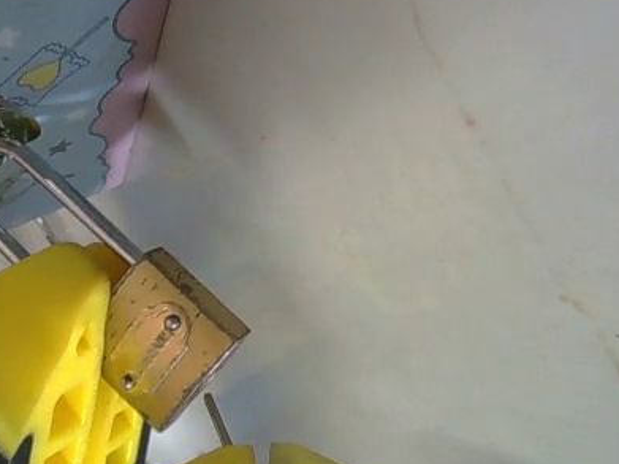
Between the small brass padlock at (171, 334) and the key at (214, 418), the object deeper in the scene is the key.
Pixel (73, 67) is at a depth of 12.7 cm.
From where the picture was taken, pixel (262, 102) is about 11.5 cm away.
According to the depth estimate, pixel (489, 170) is 7.7 cm from the camera.
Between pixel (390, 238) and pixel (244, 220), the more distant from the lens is pixel (244, 220).
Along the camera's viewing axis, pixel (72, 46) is 12.1 cm out.
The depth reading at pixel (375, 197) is 9.9 cm.
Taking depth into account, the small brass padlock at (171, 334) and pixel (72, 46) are 6.0 cm apart.
